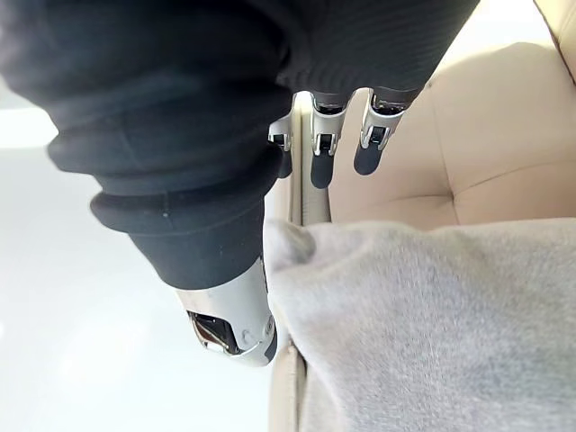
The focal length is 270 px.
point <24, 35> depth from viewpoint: 3.4 centimetres
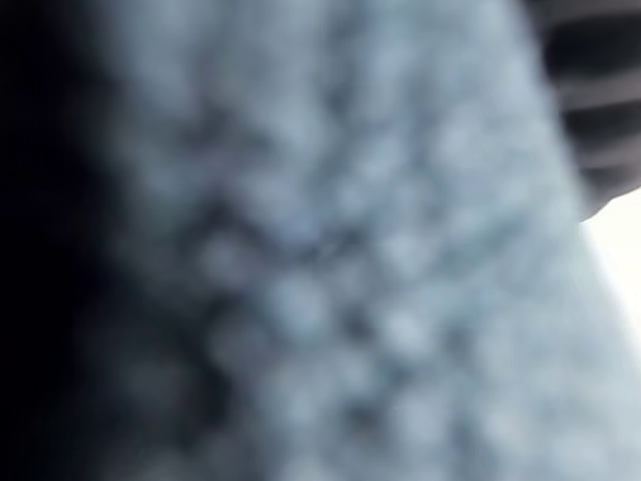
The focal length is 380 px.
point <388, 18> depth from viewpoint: 6.6 centimetres
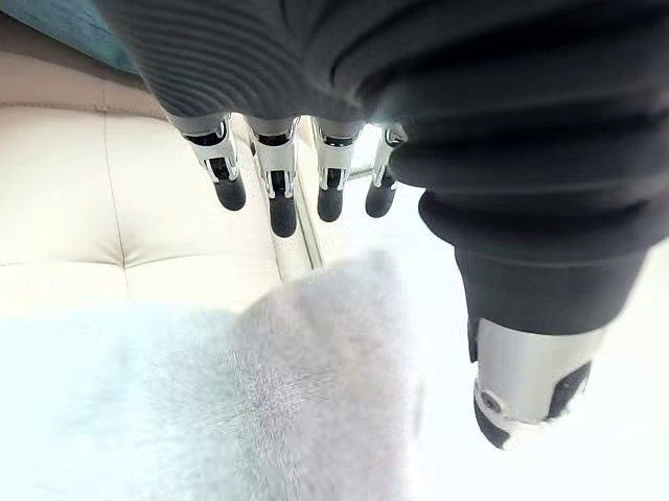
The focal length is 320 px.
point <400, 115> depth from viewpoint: 6.1 centimetres
